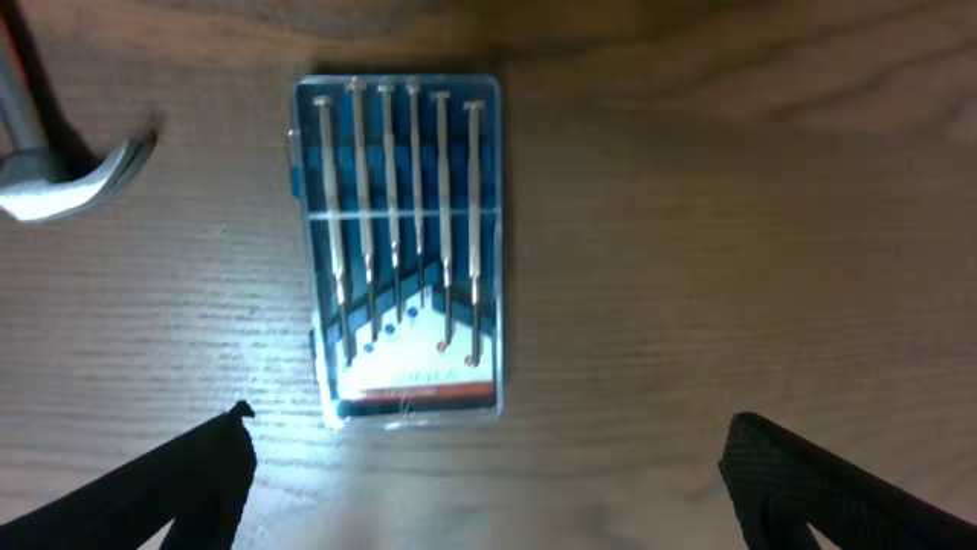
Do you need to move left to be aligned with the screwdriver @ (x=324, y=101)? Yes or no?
yes
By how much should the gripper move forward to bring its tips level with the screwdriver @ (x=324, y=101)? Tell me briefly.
About 10.3 cm, forward only.
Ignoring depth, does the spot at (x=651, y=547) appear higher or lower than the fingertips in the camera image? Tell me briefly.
The spot at (x=651, y=547) is lower in the camera image.
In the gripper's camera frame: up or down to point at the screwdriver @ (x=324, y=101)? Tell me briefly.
Camera frame says up.
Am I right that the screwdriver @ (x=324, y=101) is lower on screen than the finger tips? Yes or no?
No.
